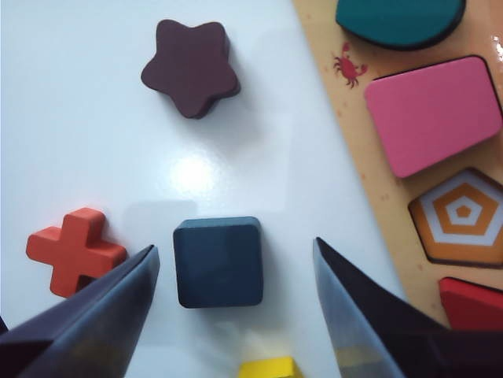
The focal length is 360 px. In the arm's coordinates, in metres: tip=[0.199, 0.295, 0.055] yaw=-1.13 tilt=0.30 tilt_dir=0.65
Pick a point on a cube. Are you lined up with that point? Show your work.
Cube: at (218, 261)
Spot straight below the gripper: (234, 251)
Gap right in the picture ≈ -0.005 m
Gap up in the picture ≈ -0.003 m
Picture right, in the arm's axes = (cos(yaw), sin(yaw)) = (cos(-1.13), sin(-1.13)) = (0.427, -0.904)
Picture up, in the arm's axes = (-sin(yaw), cos(yaw)) = (0.904, 0.427)
Move = gap right · picture right + gap up · picture up = -0.005 · (0.427, -0.904) + (-0.003) · (0.904, 0.427) = (-0.005, 0.003) m
Goal = tip + move = (0.199, 0.295) + (-0.005, 0.003) = (0.194, 0.298) m
Length of the move = √((-0.005)² + 0.003²) = 0.006 m
Lined up (within 0.02 m)? 0.006 < 0.02, so yes
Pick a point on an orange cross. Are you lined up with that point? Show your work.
Orange cross: at (75, 250)
Spot straight below the gripper: (234, 251)
Gap right in the picture ≈ -0.060 m
Gap up in the picture ≈ -0.005 m
Picture right, in the arm's axes = (cos(yaw), sin(yaw)) = (cos(-1.13), sin(-1.13)) = (0.427, -0.904)
Picture up, in the arm's axes = (-sin(yaw), cos(yaw)) = (0.904, 0.427)
Move = gap right · picture right + gap up · picture up = -0.060 · (0.427, -0.904) + (-0.005) · (0.904, 0.427) = (-0.030, 0.052) m
Goal = tip + move = (0.199, 0.295) + (-0.030, 0.052) = (0.169, 0.347) m
Length of the move = √((-0.030)² + 0.052²) = 0.060 m
Lined up (within 0.02 m)? 0.060 ≥ 0.02, so no
